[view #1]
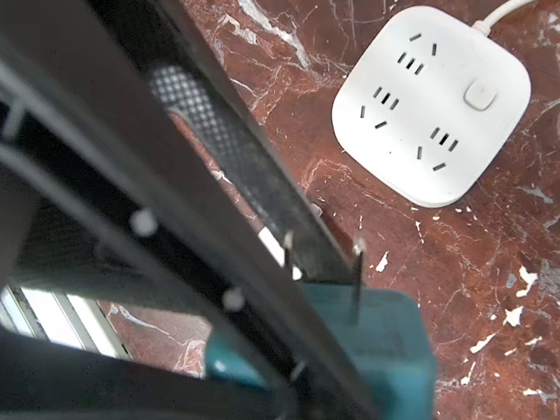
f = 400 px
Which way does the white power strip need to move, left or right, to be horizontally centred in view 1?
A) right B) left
B
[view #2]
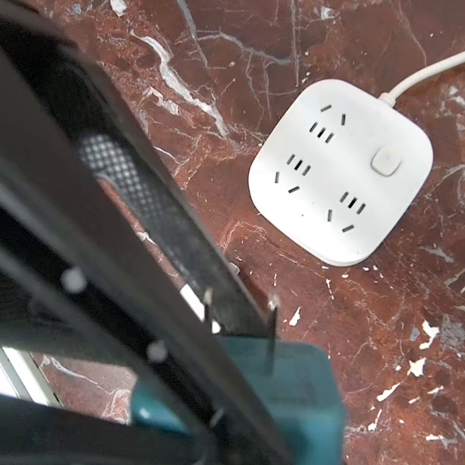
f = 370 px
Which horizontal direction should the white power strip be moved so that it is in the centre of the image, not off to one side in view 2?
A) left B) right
A
